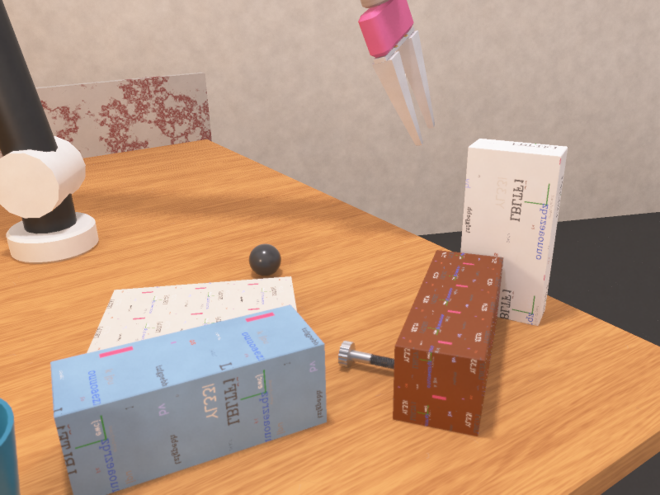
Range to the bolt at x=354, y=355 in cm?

approx. 54.5 cm

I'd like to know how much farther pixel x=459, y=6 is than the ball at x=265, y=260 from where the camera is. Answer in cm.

approx. 199.0 cm

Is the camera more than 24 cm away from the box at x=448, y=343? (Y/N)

Y

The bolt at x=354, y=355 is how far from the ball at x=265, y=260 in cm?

approx. 21.2 cm

